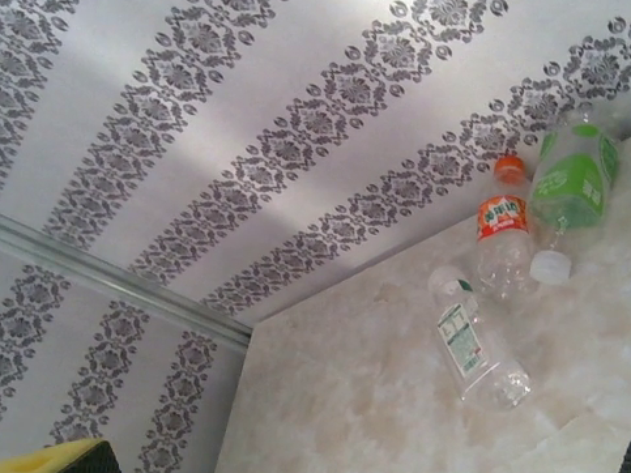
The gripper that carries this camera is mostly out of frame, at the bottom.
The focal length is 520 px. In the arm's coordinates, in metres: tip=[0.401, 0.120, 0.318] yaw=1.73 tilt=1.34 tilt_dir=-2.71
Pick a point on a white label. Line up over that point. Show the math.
White label: pixel (456, 331)
Spot straight below the gripper: below the picture
Offset right in the picture ≈ -0.151 m
Offset up in the picture ≈ 0.234 m
Picture right, in the arm's axes = (cos(yaw), sin(yaw)) = (cos(1.73), sin(1.73)) = (-0.159, 0.987)
Picture up, in the arm's axes = (-sin(yaw), cos(yaw)) = (-0.987, -0.159)
Move = offset right × picture right + offset up × picture up = -0.151 × (-0.159, 0.987) + 0.234 × (-0.987, -0.159) = (-0.207, -0.186) m
New position = tip + move = (0.401, 0.120) + (-0.207, -0.186) = (0.194, -0.066) m
Length of the move = √((-0.207)² + (-0.186)²) = 0.278 m
Lined up already (within 0.02 m)? 0.278 ≥ 0.02, so no
